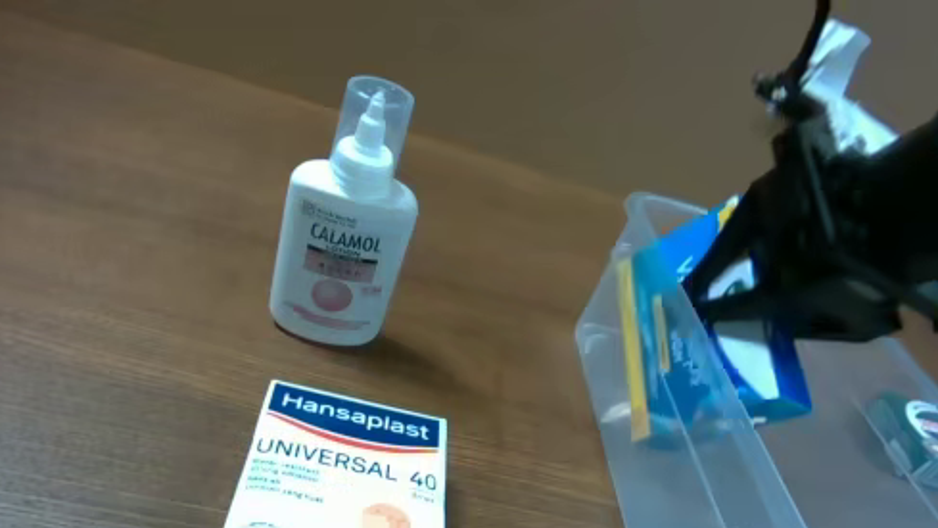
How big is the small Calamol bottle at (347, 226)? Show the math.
True size ≈ 13.8 cm
Opposite edges: (324, 343), (377, 77)
Size in pixels = √((377 − 324)² + (343 − 77)²) = 271 px
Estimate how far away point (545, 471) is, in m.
0.326
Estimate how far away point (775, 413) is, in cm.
28.9
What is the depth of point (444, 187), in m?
0.529
